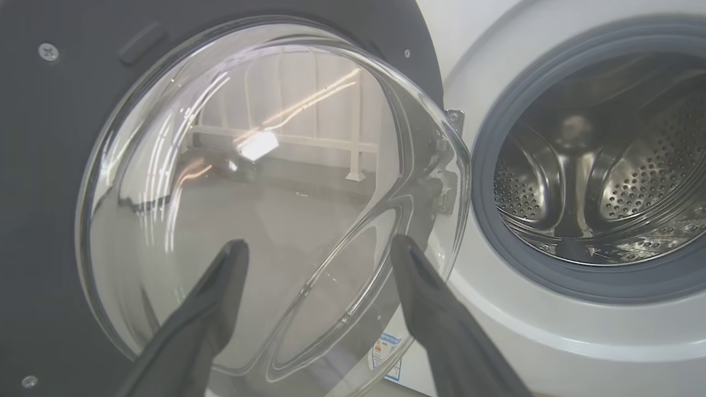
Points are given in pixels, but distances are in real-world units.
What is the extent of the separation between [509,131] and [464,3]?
160 millimetres

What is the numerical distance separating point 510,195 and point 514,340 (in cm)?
22.2

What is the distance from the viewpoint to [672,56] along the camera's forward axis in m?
0.35

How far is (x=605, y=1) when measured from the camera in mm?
352

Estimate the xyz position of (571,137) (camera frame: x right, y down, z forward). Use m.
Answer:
(0.259, -0.072, 0.412)

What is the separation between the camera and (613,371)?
1.492 feet

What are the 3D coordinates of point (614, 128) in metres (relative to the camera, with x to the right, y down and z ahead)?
(0.299, -0.080, 0.399)

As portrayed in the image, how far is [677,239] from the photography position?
16.30 inches

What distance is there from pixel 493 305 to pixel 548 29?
0.37m

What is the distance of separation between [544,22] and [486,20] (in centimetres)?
6.2

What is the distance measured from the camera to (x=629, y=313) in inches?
17.35

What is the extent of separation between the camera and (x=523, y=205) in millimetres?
459

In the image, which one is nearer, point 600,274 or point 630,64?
point 630,64

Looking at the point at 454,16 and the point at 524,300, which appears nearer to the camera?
the point at 454,16

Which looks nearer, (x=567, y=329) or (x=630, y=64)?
(x=630, y=64)

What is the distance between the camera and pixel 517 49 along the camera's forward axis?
0.40m

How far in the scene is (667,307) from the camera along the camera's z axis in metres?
0.42

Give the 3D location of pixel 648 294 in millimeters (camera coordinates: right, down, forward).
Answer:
(370, 120, 426)

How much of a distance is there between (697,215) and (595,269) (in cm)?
12.3

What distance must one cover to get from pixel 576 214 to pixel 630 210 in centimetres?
6.0

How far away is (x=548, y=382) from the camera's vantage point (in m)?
0.50
